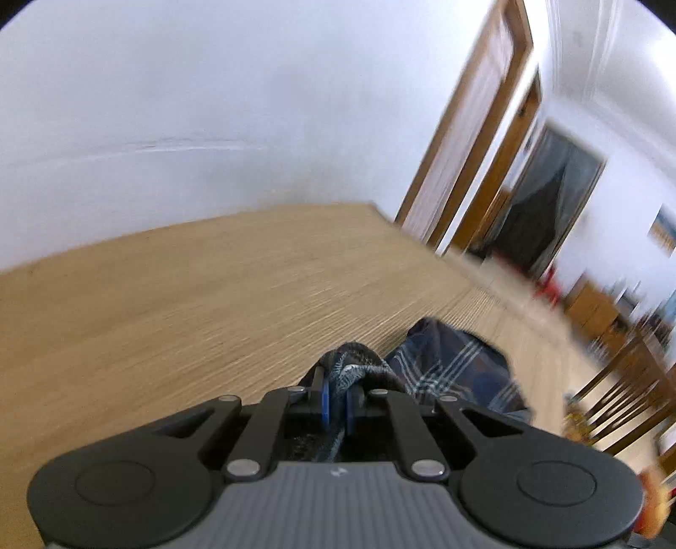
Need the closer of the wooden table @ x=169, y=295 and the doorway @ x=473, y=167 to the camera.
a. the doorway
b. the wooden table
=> b.
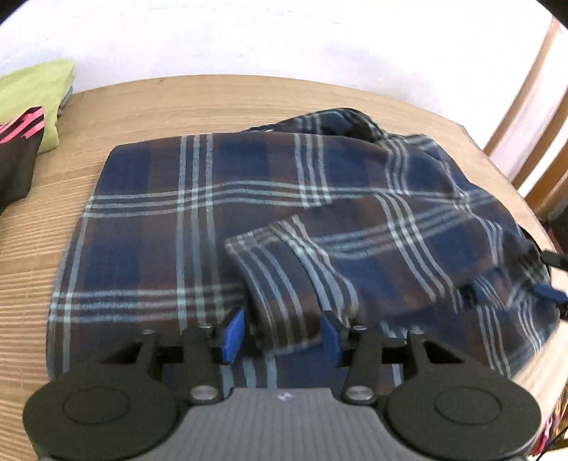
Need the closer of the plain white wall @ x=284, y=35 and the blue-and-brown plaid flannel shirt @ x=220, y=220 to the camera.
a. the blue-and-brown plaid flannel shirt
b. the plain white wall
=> a.
